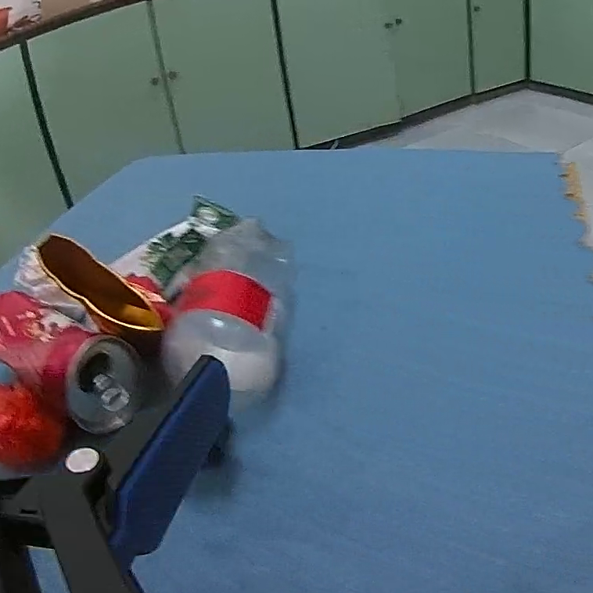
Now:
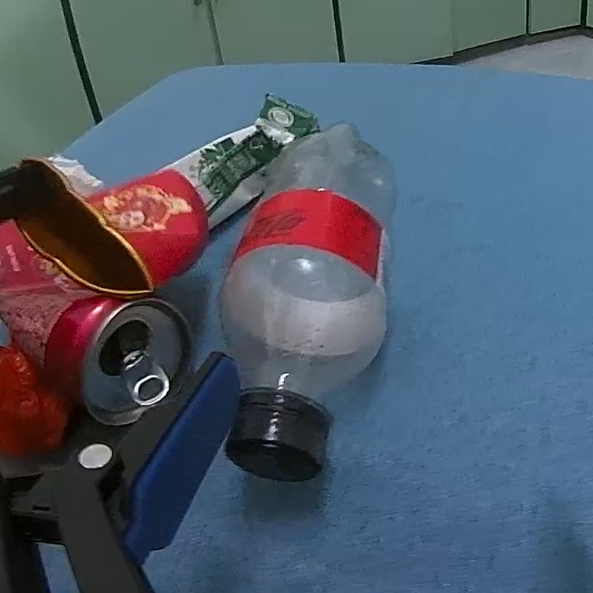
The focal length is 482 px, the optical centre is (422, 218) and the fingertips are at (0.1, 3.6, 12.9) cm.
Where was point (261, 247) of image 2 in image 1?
[188, 311]
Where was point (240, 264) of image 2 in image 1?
[175, 324]
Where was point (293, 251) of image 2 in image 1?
[210, 314]
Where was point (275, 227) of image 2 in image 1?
[198, 297]
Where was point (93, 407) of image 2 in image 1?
[78, 419]
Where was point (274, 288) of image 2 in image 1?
[197, 338]
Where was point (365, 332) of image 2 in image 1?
[259, 373]
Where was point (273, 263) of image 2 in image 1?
[196, 321]
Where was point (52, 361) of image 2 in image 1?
[46, 388]
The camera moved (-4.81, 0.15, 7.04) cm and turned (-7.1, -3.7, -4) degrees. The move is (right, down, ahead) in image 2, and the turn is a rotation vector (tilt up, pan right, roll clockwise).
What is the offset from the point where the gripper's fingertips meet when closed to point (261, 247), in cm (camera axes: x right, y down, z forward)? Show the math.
In image 1: (188, 311)
Lens distortion: too large to triangulate
Estimated depth ≈ 15.1 cm
Right of the camera ≈ -5.3 cm
Down from the camera ≈ 1.0 cm
Offset = (right, down, depth) - fingertips = (-5.3, 1.0, 15.1) - (0.1, 3.6, 12.9) = (-5.4, -2.6, 2.2) cm
Between the fingers? no
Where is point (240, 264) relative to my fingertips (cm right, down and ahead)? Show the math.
In image 1: (175, 324)
Lens distortion: too large to triangulate
Estimated depth ≈ 15.0 cm
Right of the camera ≈ -6.0 cm
Down from the camera ≈ 1.5 cm
Offset = (right, down, depth) - fingertips = (-6.0, 1.5, 15.0) - (0.1, 3.6, 12.9) = (-6.1, -2.1, 2.1) cm
Between the fingers? no
